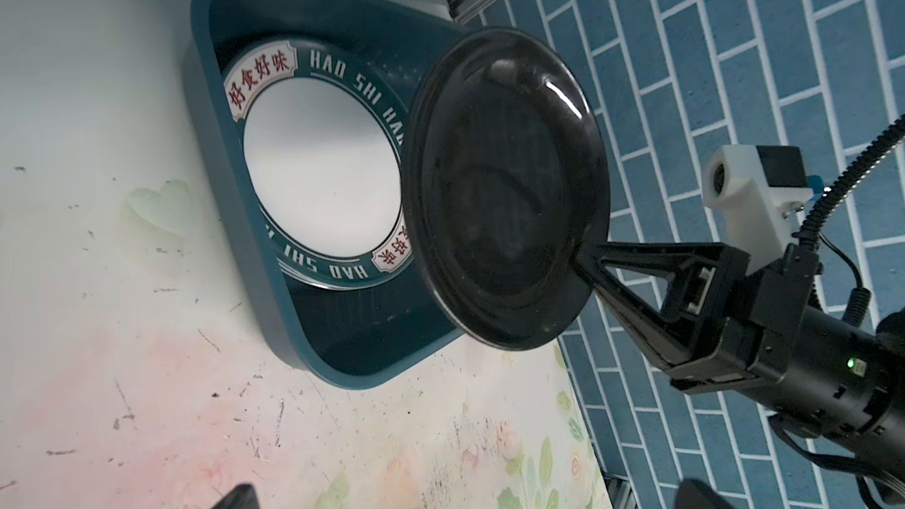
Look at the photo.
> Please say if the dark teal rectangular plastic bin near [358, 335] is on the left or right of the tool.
left
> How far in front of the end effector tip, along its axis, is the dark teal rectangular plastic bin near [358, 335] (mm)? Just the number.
206
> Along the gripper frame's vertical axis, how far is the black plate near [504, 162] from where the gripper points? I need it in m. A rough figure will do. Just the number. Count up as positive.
0.03
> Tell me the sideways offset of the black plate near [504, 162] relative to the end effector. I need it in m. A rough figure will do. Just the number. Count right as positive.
0.02
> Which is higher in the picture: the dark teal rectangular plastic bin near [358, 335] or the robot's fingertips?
the dark teal rectangular plastic bin near [358, 335]
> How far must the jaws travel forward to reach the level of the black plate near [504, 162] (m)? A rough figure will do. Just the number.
0.14
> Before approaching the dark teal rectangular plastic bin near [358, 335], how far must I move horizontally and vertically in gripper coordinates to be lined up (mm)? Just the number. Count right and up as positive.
[-86, -119]
